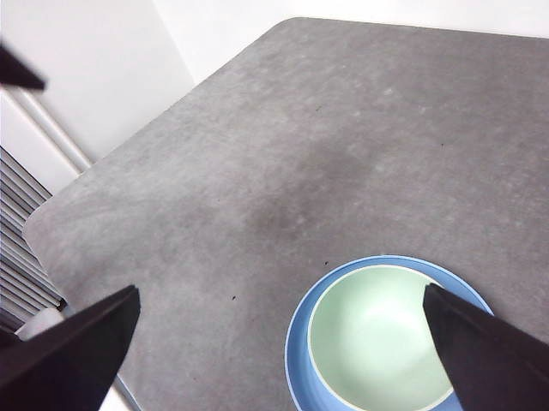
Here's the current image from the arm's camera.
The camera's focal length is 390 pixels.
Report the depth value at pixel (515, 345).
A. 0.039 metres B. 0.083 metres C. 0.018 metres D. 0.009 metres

B

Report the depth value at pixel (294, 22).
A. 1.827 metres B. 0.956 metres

B

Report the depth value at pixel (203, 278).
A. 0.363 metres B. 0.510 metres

B

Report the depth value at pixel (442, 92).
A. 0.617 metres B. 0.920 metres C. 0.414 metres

A

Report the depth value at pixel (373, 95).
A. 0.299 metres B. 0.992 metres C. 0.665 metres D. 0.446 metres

C

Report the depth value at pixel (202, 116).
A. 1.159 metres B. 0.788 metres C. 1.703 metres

B

